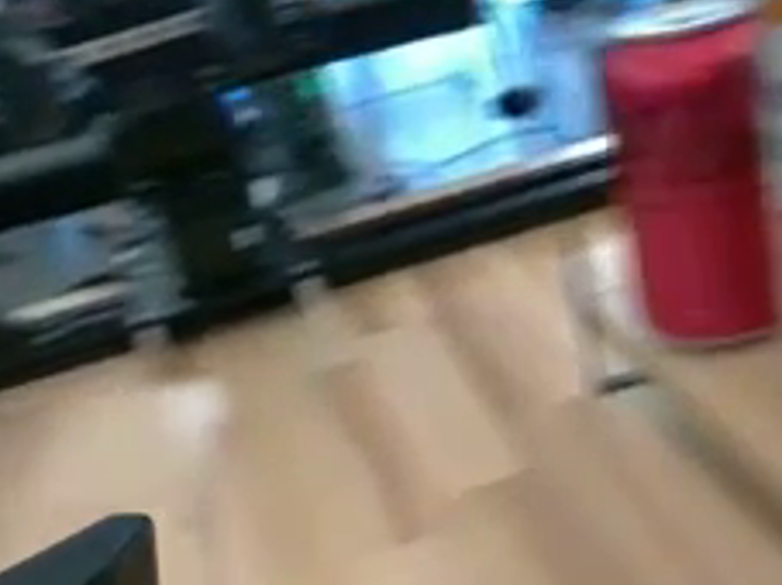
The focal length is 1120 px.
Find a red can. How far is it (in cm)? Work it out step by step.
Position in the image: (683, 46)
Edges: (674, 5), (704, 341)
Size in pixels = √((704 - 674)² + (341 - 5)²) = 337 px
True size ≈ 12.2 cm
Depth = focal length × true size / size in pixels = 1120 × 12.2 / 337 = 40.5 cm
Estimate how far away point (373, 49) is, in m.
1.142
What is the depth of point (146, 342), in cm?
71.7
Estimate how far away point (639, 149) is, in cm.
40.1
